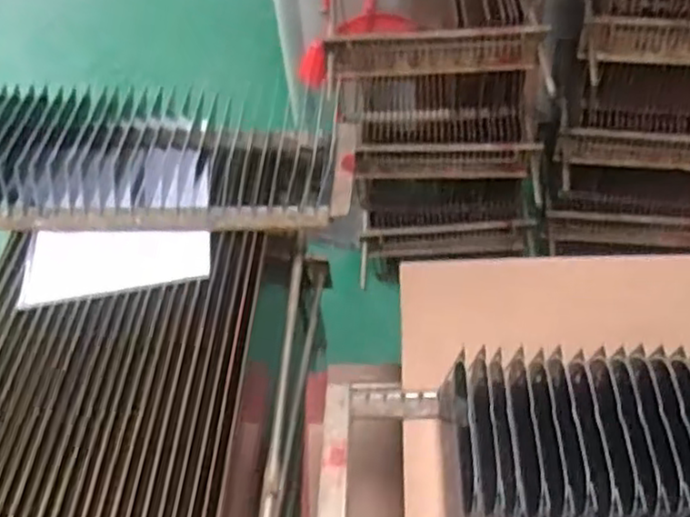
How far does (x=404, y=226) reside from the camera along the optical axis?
1691mm

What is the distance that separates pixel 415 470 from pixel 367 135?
937 mm

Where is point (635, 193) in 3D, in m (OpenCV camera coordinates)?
(0.670, -0.149, 1.585)

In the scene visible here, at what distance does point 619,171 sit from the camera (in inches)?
60.51

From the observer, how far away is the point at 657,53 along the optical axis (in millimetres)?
1290

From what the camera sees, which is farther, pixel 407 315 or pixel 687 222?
pixel 687 222

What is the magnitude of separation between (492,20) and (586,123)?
1.030ft

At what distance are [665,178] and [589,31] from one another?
45.6cm

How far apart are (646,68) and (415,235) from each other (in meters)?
0.63

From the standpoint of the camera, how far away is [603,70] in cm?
135.4

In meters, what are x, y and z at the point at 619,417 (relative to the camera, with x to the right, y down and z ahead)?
(0.249, 0.144, 0.621)

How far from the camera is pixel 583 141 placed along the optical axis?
1.48 metres

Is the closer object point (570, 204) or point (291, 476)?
point (291, 476)

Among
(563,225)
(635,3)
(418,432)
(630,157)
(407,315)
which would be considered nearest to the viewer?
(418,432)

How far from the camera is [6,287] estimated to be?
2.866 ft

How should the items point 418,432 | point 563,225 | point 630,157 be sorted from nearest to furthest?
1. point 418,432
2. point 630,157
3. point 563,225

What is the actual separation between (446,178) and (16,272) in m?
0.95

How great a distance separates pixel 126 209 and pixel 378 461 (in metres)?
0.45

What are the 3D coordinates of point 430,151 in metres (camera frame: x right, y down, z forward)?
(0.187, -0.233, 1.522)

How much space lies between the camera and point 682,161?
145.8 centimetres

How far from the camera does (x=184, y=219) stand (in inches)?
35.39

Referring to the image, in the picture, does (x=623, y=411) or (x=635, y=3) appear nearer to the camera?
(x=623, y=411)

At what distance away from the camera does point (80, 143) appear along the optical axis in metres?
0.89
